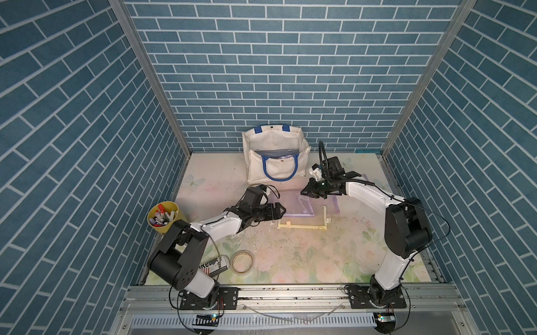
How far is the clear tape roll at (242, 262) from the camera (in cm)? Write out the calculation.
Endpoints: (231, 262), (254, 262)
Physical size ≈ 9.1 cm
Size in pixels = 254 - 231 = 23 px
Focal length ≈ 210 px
Distance from the camera = focal length * physical size / size in pixels = 210 * 9.1 / 23 = 83.1 cm
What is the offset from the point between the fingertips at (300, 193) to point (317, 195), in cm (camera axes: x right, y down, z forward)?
5.9, -0.3, -8.1
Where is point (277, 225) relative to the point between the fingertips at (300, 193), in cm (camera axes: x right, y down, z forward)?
-10.2, 14.5, 2.5
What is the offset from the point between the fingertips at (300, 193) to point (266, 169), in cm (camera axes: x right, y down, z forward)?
-15.4, -10.8, 5.1
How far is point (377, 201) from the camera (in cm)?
55.7
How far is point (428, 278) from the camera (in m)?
0.808
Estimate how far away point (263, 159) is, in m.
0.909
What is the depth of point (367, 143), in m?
1.234
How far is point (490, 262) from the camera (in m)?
0.648
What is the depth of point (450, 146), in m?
0.796
